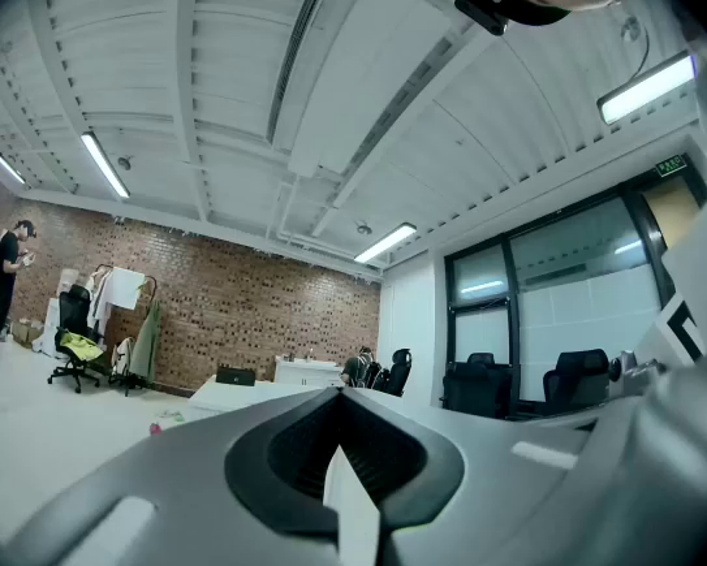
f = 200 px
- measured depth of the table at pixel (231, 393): 0.81 meters
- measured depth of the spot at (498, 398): 1.73 meters
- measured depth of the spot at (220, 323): 2.41 meters
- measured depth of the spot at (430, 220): 2.66 meters
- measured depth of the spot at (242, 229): 2.92 meters
